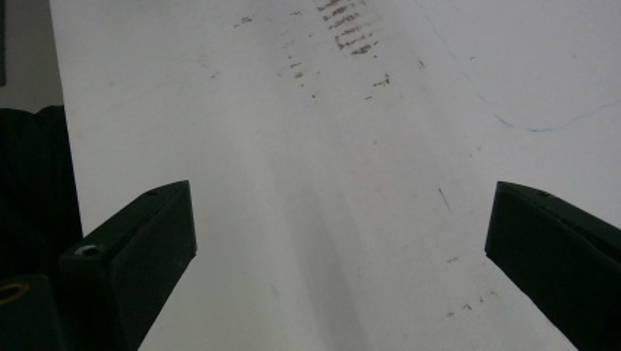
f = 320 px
Estimate the distance from the camera to pixel (608, 196). Answer in cm. Reply in plain English.
Answer:
From the lens, pixel (608, 196) is about 20.3 cm away.
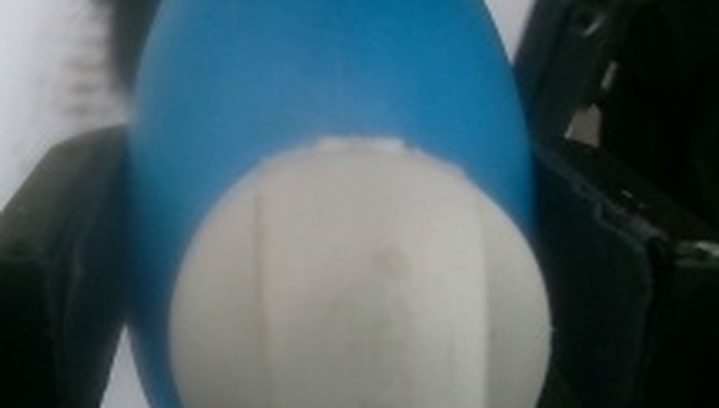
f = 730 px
Estimate the distance from the camera to pixel (81, 125). Answer in cm. Reply in plain English.
Answer:
From the lens, pixel (81, 125) is about 34.6 cm away.
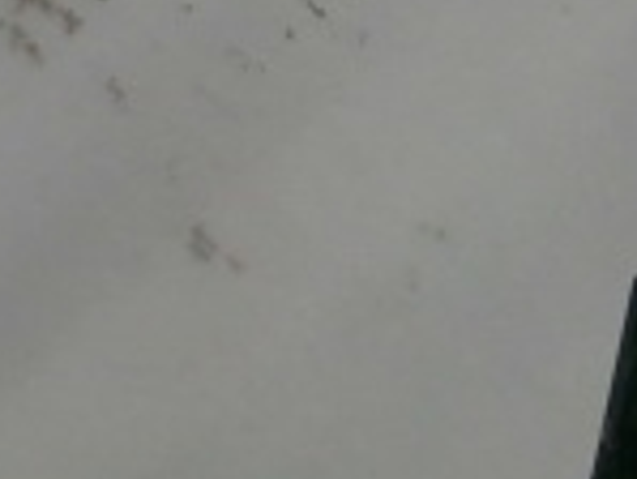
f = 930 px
Estimate the distance from the camera to pixel (305, 198). Answer in cm. Reply in plain English.
Answer:
From the lens, pixel (305, 198) is about 24.2 cm away.
